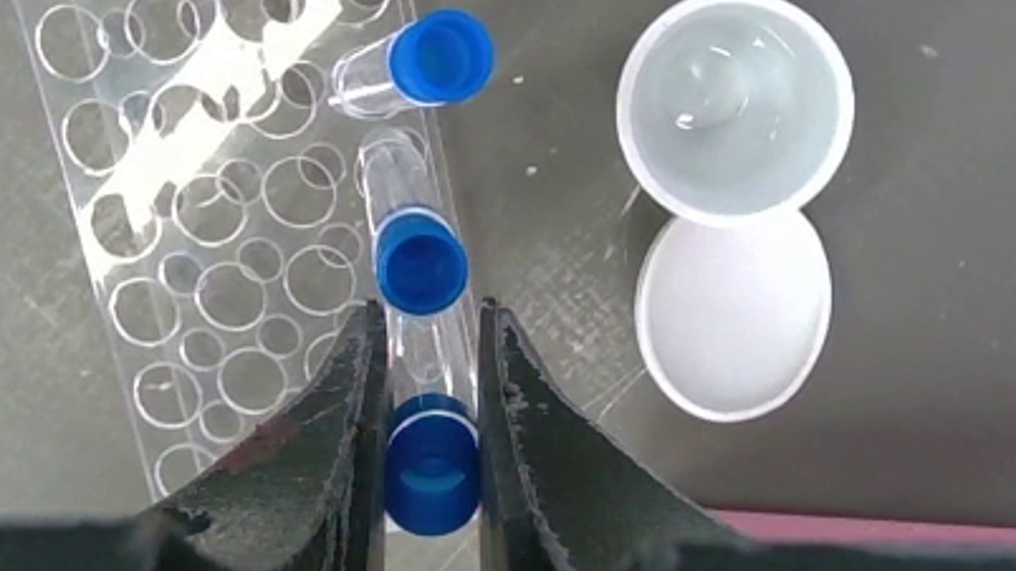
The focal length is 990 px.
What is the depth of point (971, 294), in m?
0.232
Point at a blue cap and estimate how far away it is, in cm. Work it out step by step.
Position in the image: (430, 468)
Endpoints: (432, 395), (432, 534)
Size in the image = 534 − 395 = 139 px
True size ≈ 1.7 cm
Depth = focal length × true size / size in the image = 990 × 1.7 / 139 = 12.1 cm
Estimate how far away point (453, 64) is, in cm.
13.6
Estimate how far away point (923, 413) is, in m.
0.239
